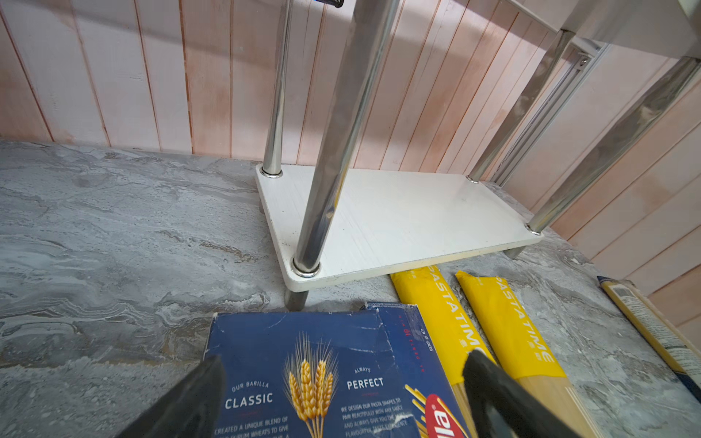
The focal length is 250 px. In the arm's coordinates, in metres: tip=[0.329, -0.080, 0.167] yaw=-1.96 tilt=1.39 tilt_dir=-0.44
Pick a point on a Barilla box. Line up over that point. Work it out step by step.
Barilla box: pixel (315, 382)
Going straight down, the gripper lands at: (307, 430)
Offset right in the image: about 0.002 m
Offset up in the image: about 0.025 m
Image right, in the arm's axes = (cos(yaw), sin(yaw)) = (cos(-1.96), sin(-1.96)) = (-0.379, -0.925)
Image up, in the arm's axes = (-sin(yaw), cos(yaw)) = (0.925, -0.379)
Move = offset right * image right + offset up * image up = 0.002 * (-0.379, -0.925) + 0.025 * (0.925, -0.379) = (0.022, -0.011) m
New position = tip + move = (0.329, -0.080) + (0.022, -0.011) = (0.351, -0.091) m
Distance to move = sqrt(0.022^2 + (-0.011)^2) = 0.025 m
Lined up before the move (within 0.02 m)? 0.025 >= 0.02, so no
